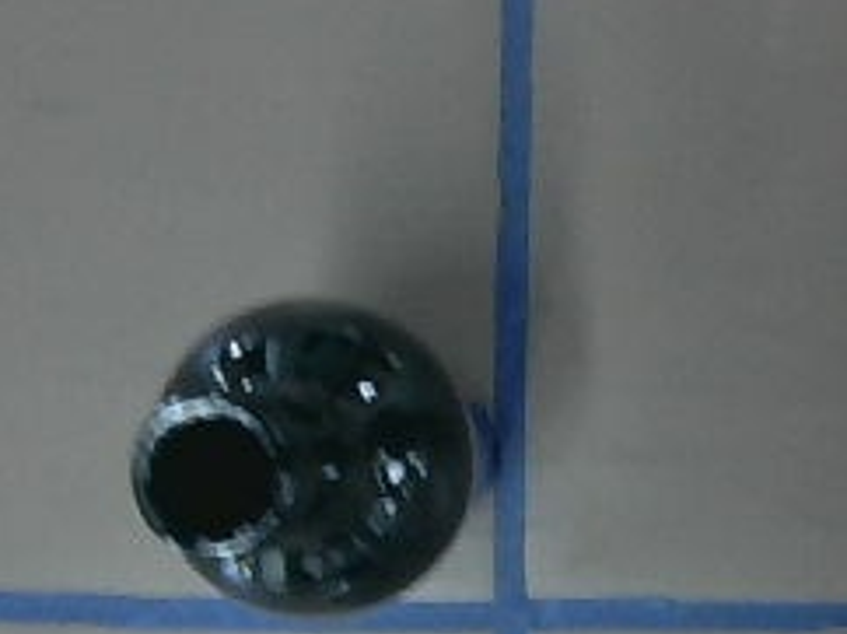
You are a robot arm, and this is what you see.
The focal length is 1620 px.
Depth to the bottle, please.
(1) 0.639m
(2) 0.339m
(2) 0.339m
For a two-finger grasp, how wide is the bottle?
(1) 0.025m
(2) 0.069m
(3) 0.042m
(2) 0.069m
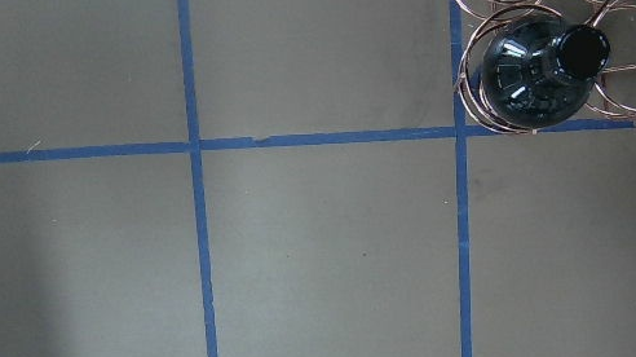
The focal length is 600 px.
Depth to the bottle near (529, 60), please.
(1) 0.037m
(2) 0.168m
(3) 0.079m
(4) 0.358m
(4) 0.358m
